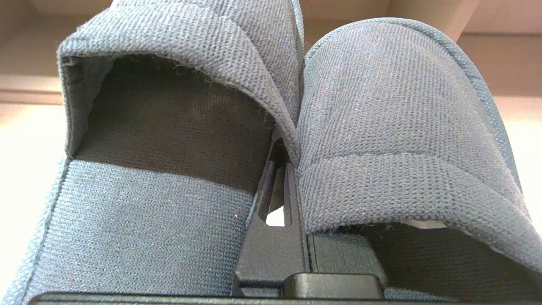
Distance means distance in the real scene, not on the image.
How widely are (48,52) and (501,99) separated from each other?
1.748 meters

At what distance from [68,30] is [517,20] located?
1896mm

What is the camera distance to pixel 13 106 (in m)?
1.023

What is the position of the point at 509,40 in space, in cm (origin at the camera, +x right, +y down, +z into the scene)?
(102.2, -50.1, 118.8)

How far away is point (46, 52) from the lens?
108.3 centimetres

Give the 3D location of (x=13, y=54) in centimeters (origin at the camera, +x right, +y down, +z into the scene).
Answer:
(-103.8, -40.9, 108.8)

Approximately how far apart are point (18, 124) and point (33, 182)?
284mm

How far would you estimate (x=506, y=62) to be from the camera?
3.669 ft

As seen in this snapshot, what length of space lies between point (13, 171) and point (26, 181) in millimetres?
73

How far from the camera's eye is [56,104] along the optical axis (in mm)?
1022

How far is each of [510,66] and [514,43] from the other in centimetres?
16.4

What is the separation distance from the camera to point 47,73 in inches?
40.18

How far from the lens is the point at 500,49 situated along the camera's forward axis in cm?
116.2

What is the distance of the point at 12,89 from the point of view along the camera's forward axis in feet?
3.242

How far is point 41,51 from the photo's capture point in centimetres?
108.8

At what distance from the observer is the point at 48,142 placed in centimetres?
93.1

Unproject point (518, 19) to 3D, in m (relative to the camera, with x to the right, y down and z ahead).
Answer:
(1.046, -0.585, 1.175)
